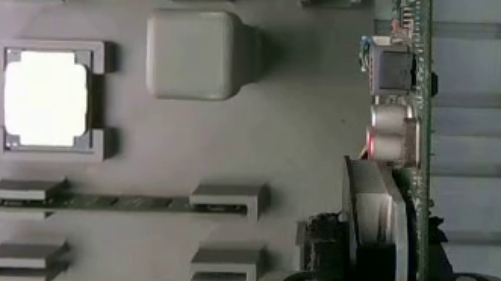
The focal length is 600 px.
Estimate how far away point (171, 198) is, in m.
0.328
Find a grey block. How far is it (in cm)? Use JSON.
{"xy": [203, 52], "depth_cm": 19.0}
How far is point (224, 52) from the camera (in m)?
0.190
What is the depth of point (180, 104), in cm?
33.1
